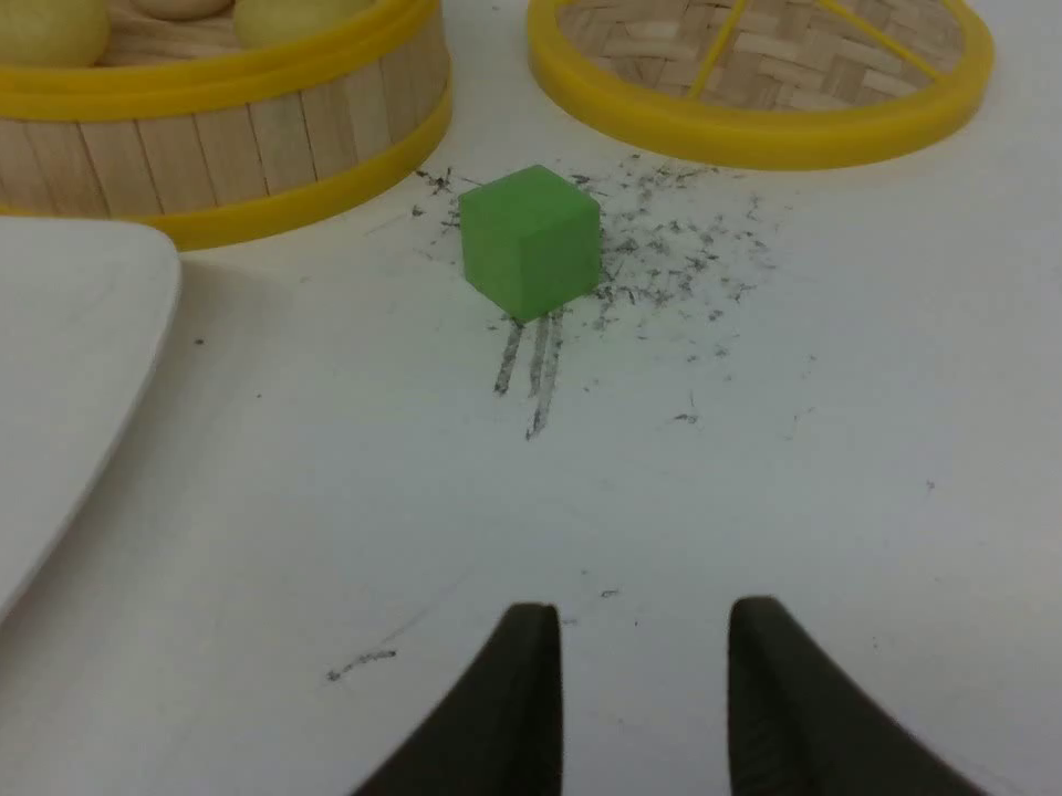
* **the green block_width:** 4.8 cm
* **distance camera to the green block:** 32.0 cm
